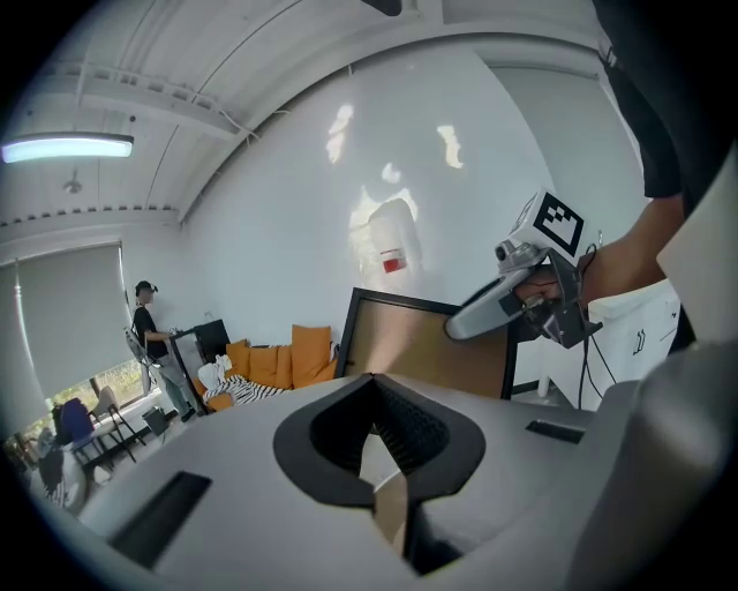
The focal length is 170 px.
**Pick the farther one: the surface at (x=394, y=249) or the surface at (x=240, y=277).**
surface at (x=240, y=277)

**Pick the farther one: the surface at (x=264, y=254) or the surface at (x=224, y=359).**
surface at (x=224, y=359)

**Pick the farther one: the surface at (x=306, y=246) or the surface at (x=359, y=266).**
surface at (x=306, y=246)

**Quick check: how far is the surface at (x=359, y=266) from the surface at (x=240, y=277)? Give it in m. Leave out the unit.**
1.57

